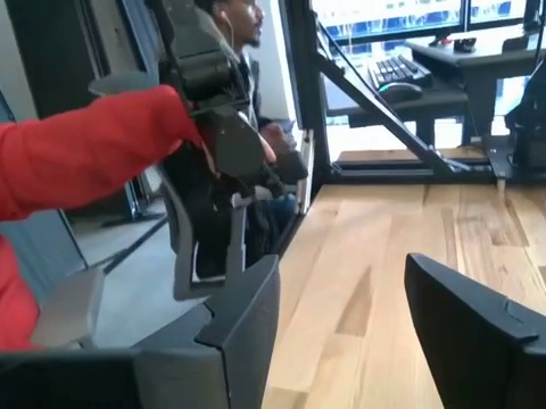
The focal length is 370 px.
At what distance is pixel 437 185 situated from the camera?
0.603 meters

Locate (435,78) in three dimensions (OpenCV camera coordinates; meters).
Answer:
(0.435, -0.337, 0.940)

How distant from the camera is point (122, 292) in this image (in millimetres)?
1913

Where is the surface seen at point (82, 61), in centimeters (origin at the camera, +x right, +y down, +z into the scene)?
(-132.8, -100.4, 271.7)

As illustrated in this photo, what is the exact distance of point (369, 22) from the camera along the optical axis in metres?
3.120

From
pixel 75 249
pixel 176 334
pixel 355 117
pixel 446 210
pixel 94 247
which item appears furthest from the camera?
pixel 94 247

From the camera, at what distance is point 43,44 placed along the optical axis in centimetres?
271.7

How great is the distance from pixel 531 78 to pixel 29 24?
316.1cm

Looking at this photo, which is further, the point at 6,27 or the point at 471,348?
the point at 6,27

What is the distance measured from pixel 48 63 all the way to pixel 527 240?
3181 mm

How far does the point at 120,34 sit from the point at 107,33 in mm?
87

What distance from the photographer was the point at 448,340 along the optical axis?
0.249ft

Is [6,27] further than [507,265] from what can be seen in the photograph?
Yes

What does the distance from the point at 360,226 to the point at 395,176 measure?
0.154m

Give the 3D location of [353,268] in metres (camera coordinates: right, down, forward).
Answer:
(0.102, 0.081, 0.456)

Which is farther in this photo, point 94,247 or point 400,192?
point 94,247

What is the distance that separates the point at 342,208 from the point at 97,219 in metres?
2.592

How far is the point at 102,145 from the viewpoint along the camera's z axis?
418 mm

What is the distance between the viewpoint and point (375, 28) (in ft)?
10.240

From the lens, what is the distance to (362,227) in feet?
1.754

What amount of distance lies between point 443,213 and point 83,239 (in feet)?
8.244

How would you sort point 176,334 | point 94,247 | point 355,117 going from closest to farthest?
point 176,334 → point 355,117 → point 94,247

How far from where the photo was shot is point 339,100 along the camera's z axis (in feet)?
2.927
